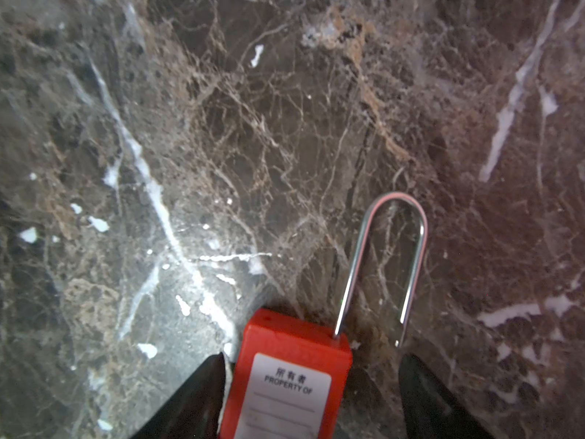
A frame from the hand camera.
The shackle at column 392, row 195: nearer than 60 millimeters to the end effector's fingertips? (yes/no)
no
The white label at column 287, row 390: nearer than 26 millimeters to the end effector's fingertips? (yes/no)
yes
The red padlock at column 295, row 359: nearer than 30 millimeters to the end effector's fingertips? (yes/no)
yes
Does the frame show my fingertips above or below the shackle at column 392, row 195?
below
